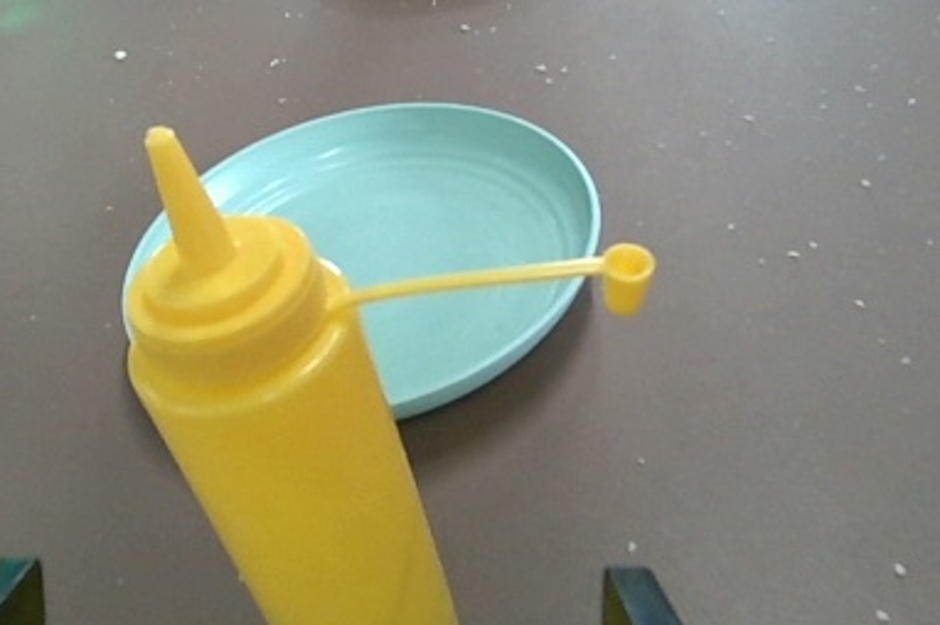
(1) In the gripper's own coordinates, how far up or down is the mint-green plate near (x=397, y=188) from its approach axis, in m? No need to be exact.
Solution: 0.05 metres up
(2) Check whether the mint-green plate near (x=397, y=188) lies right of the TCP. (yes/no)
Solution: yes
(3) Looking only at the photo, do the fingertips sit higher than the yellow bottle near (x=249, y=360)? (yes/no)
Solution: no
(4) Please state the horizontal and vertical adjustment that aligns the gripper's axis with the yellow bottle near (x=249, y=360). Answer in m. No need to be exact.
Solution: 0.02 metres left, 0.04 metres up
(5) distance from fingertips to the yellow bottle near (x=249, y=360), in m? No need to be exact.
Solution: 0.04 metres
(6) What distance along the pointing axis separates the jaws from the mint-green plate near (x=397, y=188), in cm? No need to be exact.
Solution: 29 centimetres
